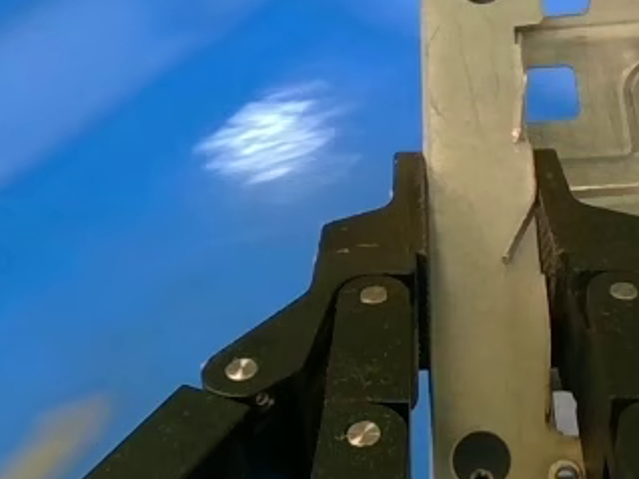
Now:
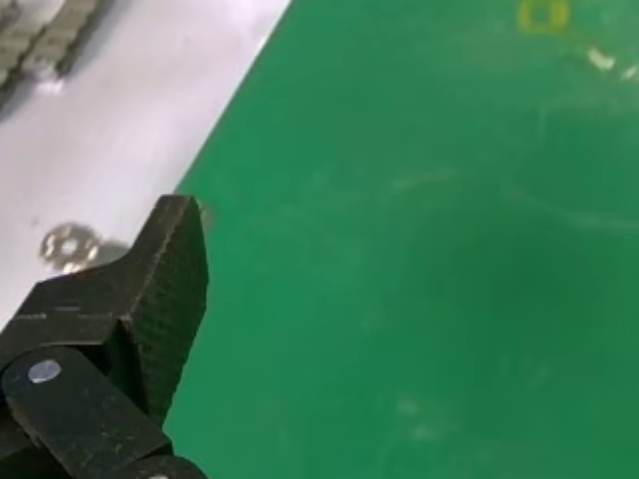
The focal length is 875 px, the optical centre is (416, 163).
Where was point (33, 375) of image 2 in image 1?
on the gripper
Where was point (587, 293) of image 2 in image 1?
out of view
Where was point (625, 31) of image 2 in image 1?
out of view
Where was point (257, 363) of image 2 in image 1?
out of view
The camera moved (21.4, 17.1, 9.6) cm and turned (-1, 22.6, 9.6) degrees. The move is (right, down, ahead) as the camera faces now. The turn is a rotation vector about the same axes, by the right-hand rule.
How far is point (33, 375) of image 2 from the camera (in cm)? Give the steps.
Same point in image 1: it moves with the camera, so can't triangulate
Estimated depth ≈ 10.6 cm
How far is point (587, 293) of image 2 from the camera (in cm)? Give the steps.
Same point in image 1: out of view, so can't triangulate
Estimated depth ≈ 38.2 cm
